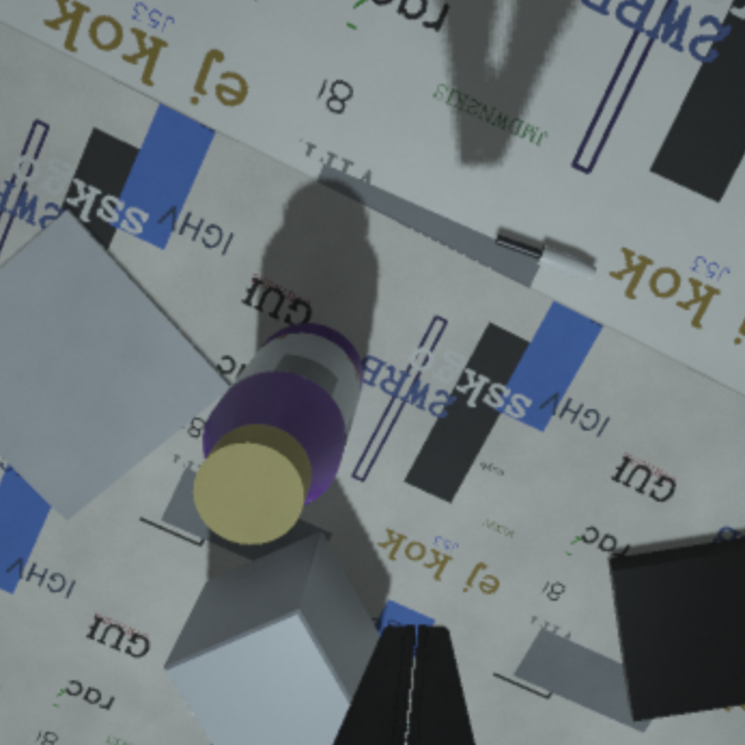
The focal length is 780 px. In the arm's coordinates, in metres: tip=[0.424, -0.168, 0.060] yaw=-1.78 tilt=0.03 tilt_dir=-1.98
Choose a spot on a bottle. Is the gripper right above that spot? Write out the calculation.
Bottle: at (278, 433)
Where the gripper would land: (428, 395)
Error right in the picture ≈ -0.040 m
Error up in the picture ≈ 0.022 m, ignoring height (the point only appears below the landing spot because of the viewpoint)
Picture right, in the arm's axes = (cos(yaw), sin(yaw)) = (cos(-1.78), sin(-1.78)) = (-0.208, -0.978)
Picture up, in the arm's axes = (-sin(yaw), cos(yaw)) = (0.978, -0.208)
Move = error right × picture right + error up × picture up = -0.040 × (-0.208, -0.978) + 0.022 × (0.978, -0.208) = (0.030, 0.035) m
Target = tip + move = (0.424, -0.168) + (0.030, 0.035) = (0.454, -0.133) m
Length of the move = √(0.030² + 0.035²) = 0.046 m
Lined up (within 0.02 m)? 0.046 ≥ 0.02, so no
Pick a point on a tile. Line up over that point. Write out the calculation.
Tile: at (67, 367)
Where the gripper would land: (428, 395)
Error right in the picture ≈ -0.141 m
Error up in the picture ≈ 0.012 m
Picture right, in the arm's axes = (cos(yaw), sin(yaw)) = (cos(-1.78), sin(-1.78)) = (-0.208, -0.978)
Picture up, in the arm's axes = (-sin(yaw), cos(yaw)) = (0.978, -0.208)
Move = error right × picture right + error up × picture up = -0.141 × (-0.208, -0.978) + 0.012 × (0.978, -0.208) = (0.041, 0.135) m
Target = tip + move = (0.424, -0.168) + (0.041, 0.135) = (0.465, -0.033) m
Length of the move = √(0.041² + 0.135²) = 0.141 m
Lined up before moving (within 0.02 m)? 0.141 ≥ 0.02, so no
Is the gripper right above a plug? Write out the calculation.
Plug: at (550, 259)
Where the gripper would land: (428, 395)
Error right in the picture ≈ 0.046 m
Error up in the picture ≈ 0.057 m
Picture right, in the arm's axes = (cos(yaw), sin(yaw)) = (cos(-1.78), sin(-1.78)) = (-0.208, -0.978)
Picture up, in the arm's axes = (-sin(yaw), cos(yaw)) = (0.978, -0.208)
Move = error right × picture right + error up × picture up = 0.046 × (-0.208, -0.978) + 0.057 × (0.978, -0.208) = (0.046, -0.057) m
Target = tip + move = (0.424, -0.168) + (0.046, -0.057) = (0.470, -0.225) m
Length of the move = √(0.046² + (-0.057)²) = 0.073 m
Lined up (within 0.02 m)? 0.073 ≥ 0.02, so no
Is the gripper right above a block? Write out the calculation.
Block: at (274, 655)
Where the gripper would land: (428, 395)
Error right in the picture ≈ -0.052 m
Error up in the picture ≈ -0.077 m
Picture right, in the arm's axes = (cos(yaw), sin(yaw)) = (cos(-1.78), sin(-1.78)) = (-0.208, -0.978)
Picture up, in the arm's axes = (-sin(yaw), cos(yaw)) = (0.978, -0.208)
Move = error right × picture right + error up × picture up = -0.052 × (-0.208, -0.978) + (-0.077) × (0.978, -0.208) = (-0.064, 0.067) m
Target = tip + move = (0.424, -0.168) + (-0.064, 0.067) = (0.360, -0.101) m
Length of the move = √((-0.064)² + 0.067²) = 0.093 m
Lined up (within 0.02 m)? 0.093 ≥ 0.02, so no
